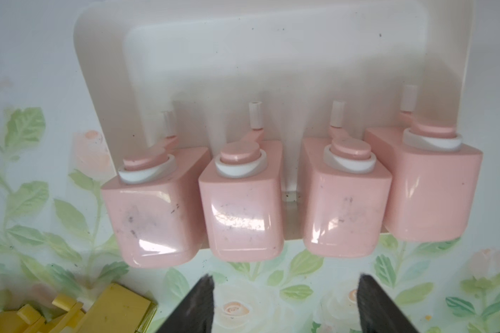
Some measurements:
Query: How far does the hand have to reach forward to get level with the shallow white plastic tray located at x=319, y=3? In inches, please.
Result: 6.0
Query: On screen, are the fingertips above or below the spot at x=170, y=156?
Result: below
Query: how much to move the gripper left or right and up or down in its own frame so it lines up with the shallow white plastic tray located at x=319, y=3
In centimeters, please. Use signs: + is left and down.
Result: (-2.4, -10.1)
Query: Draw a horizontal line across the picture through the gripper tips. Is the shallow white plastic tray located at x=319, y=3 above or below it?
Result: above
